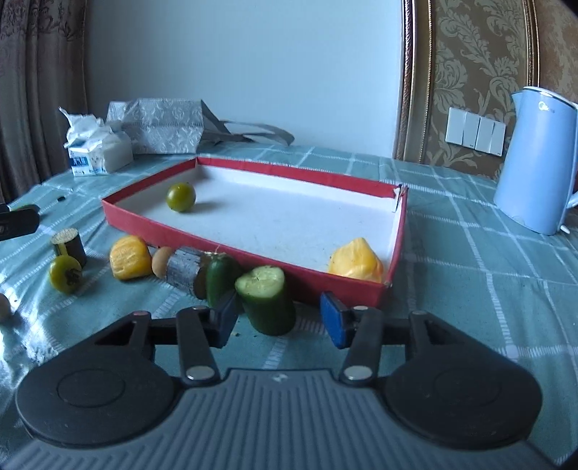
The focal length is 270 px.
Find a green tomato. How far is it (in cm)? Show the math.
Pixel: (181, 196)
Edge pixels: (180, 183), (180, 212)
Apparent size = 212 - 183 = 29 px
Actual size: about 3.4 cm
Distance from the camera = focal length * actual size / apparent size = 270 * 3.4 / 29 = 31.7 cm
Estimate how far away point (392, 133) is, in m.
0.65
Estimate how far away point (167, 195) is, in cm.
29.7
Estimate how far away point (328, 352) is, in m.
0.15
